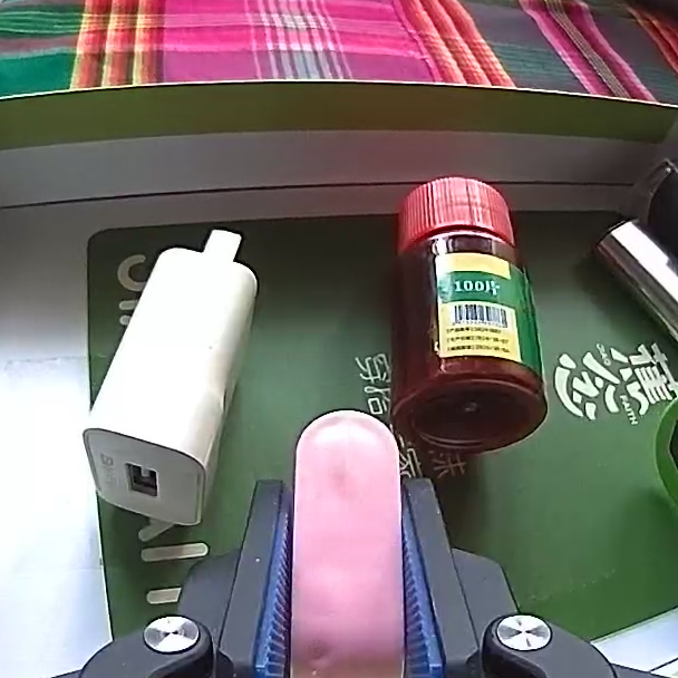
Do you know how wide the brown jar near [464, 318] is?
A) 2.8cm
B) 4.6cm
A

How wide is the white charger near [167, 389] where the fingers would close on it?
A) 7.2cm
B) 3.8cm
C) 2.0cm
C

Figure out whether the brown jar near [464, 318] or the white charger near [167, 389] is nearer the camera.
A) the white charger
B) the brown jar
A

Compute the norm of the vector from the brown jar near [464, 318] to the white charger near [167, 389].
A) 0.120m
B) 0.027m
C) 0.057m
C

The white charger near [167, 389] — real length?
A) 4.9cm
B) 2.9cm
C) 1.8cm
A

